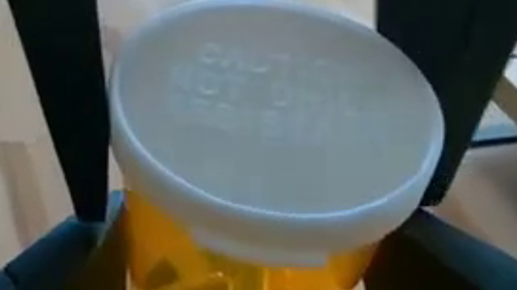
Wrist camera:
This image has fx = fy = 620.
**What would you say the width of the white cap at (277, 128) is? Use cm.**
Around 4.2cm, I'd say.

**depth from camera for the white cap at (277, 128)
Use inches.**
Roughly 3.1in.

